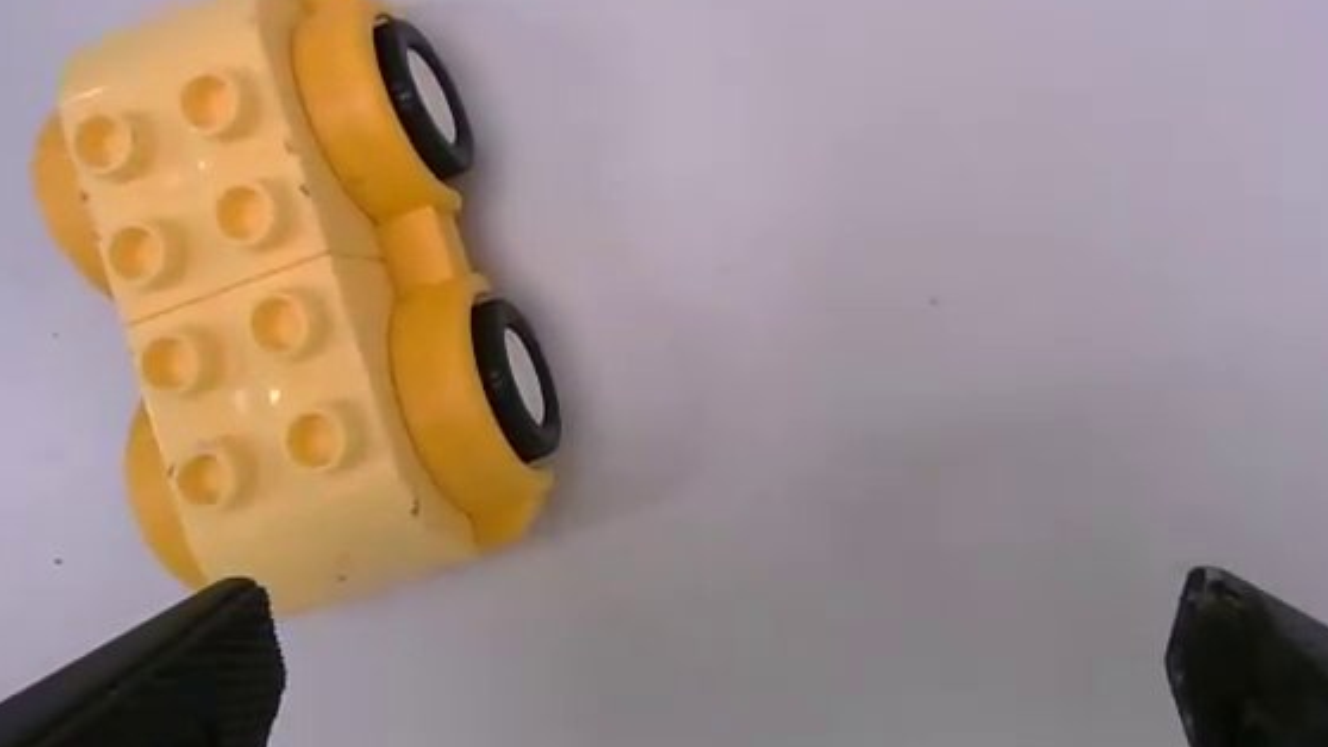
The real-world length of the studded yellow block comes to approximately nine centimetres.
